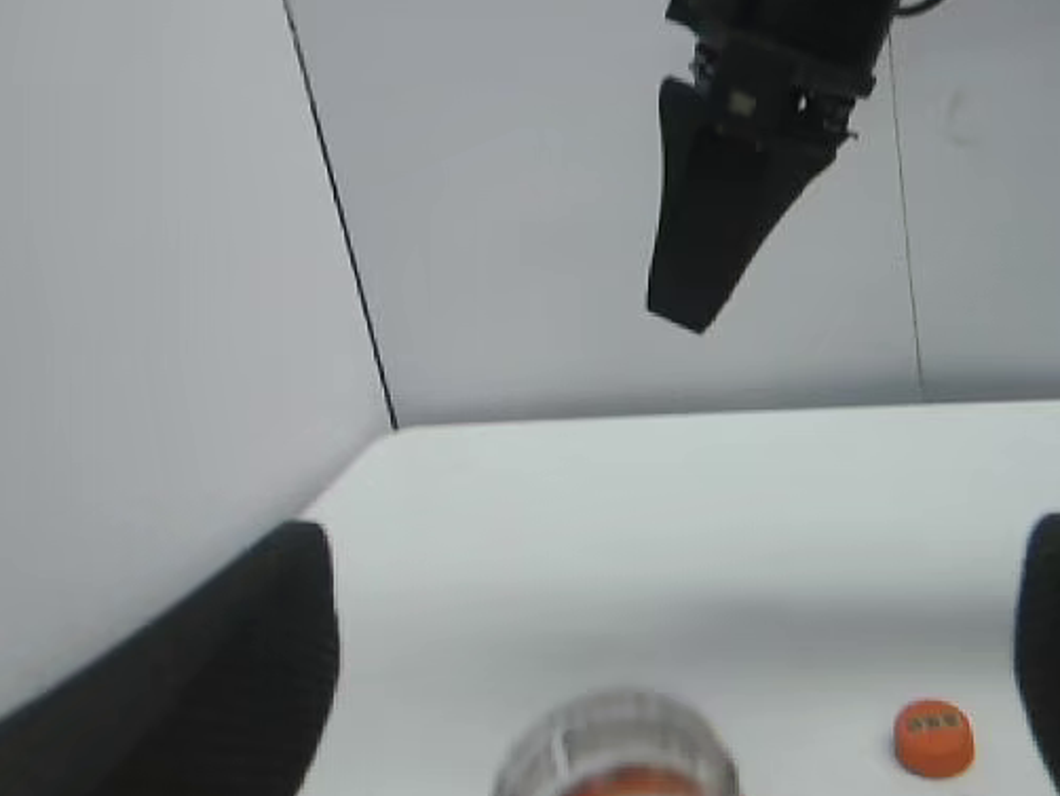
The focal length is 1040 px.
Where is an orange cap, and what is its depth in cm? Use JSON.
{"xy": [934, 733], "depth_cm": 39.5}
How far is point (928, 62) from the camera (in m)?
0.657
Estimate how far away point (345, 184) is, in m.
0.755
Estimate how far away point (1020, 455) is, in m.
0.597
